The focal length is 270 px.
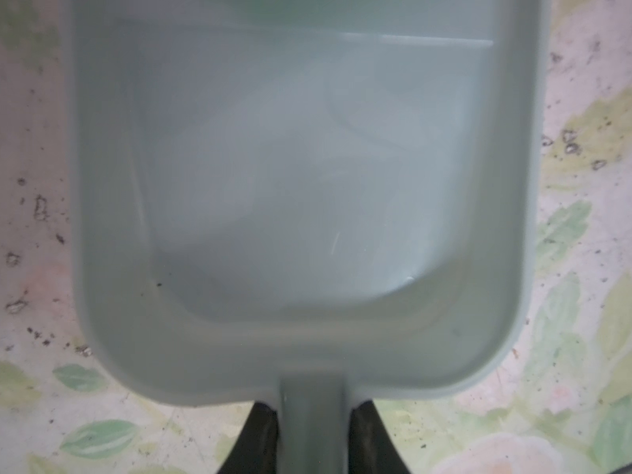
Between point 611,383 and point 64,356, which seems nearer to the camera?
point 64,356

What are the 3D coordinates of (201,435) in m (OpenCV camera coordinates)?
(-0.057, 0.092, 0.135)

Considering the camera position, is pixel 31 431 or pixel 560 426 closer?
pixel 31 431

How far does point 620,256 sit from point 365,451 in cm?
15.6

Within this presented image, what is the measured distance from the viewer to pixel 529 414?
148 mm

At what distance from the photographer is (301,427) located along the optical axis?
2.80 inches

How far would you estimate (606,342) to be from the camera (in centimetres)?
14.1

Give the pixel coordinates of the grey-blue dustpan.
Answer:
(304,205)

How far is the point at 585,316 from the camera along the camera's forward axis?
0.449ft

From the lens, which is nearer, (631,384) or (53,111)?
(53,111)

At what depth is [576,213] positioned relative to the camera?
4.86 inches

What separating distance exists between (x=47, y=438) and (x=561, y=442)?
26.7 cm

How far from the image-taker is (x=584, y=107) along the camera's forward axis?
11.3 cm

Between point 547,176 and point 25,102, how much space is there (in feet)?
0.701

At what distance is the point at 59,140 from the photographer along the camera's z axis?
0.100 metres

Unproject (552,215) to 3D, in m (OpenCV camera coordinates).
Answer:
(0.109, -0.009, 0.123)

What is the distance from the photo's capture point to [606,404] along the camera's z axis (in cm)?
15.1
